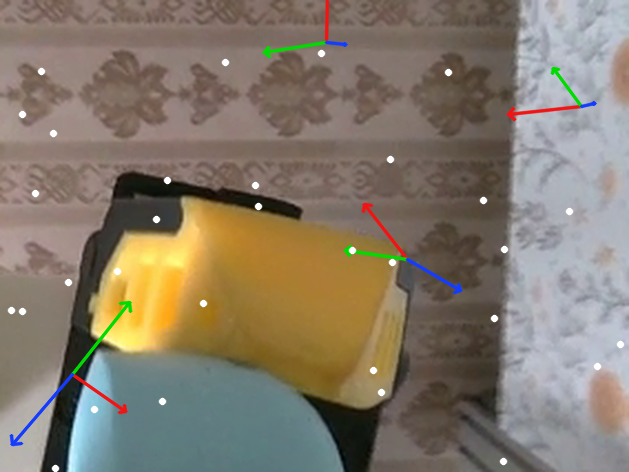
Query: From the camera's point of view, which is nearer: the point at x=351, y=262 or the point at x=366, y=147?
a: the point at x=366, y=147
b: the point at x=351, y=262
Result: b: the point at x=351, y=262
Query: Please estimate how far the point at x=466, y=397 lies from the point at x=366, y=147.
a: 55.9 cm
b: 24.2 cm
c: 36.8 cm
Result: b: 24.2 cm
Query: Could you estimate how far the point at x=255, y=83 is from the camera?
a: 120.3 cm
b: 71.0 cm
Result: b: 71.0 cm
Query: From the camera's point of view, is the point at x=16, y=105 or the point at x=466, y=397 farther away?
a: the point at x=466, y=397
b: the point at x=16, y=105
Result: a: the point at x=466, y=397
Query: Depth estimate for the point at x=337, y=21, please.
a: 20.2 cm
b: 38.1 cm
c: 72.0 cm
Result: c: 72.0 cm
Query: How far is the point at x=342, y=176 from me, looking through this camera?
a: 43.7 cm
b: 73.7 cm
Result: b: 73.7 cm
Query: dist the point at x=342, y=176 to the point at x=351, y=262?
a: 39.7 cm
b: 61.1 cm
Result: b: 61.1 cm
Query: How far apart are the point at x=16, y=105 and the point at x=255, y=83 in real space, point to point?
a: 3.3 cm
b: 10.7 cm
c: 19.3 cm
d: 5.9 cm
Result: c: 19.3 cm
